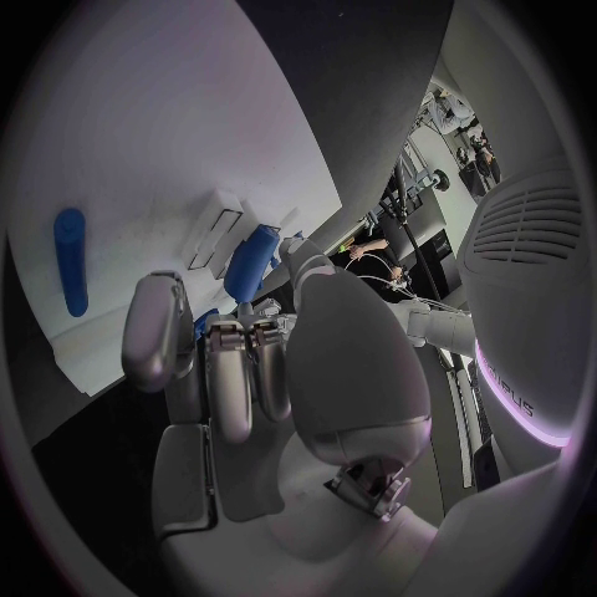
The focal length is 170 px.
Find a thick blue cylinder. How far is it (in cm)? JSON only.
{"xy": [248, 266], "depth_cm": 13.8}
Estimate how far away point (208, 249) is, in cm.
11.5
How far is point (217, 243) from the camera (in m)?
0.12
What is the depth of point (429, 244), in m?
2.16
